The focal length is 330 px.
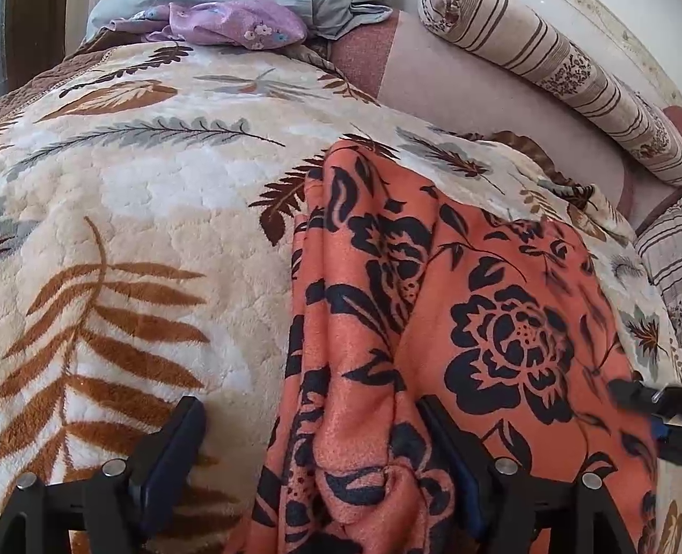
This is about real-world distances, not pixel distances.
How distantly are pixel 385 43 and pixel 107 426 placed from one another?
2.043ft

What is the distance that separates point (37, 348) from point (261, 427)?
9.9 centimetres

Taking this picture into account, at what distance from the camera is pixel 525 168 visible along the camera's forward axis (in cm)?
50.8

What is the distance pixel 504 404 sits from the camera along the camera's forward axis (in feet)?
0.361

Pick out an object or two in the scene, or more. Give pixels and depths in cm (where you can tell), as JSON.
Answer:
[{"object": "striped bolster", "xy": [561, 68]}, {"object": "cream leaf-print blanket", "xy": [104, 213], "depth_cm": 15.0}, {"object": "purple floral cloth", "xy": [228, 23]}]

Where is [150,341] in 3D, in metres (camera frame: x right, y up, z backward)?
(-0.074, -0.024, -0.112)

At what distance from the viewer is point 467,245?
0.523ft

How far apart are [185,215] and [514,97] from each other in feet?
1.983

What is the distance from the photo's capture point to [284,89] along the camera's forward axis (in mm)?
391

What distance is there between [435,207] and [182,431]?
15.5cm

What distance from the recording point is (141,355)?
4.17 inches

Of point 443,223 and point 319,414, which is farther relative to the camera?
point 443,223

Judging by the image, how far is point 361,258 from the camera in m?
0.118

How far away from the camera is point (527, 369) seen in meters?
0.122

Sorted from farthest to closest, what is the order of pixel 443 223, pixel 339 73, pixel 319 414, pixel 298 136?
1. pixel 339 73
2. pixel 298 136
3. pixel 443 223
4. pixel 319 414

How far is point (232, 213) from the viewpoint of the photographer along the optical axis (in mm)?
184

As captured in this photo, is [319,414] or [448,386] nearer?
[319,414]

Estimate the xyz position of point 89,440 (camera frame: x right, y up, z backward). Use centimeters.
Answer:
(-8.3, -5.3, -7.6)
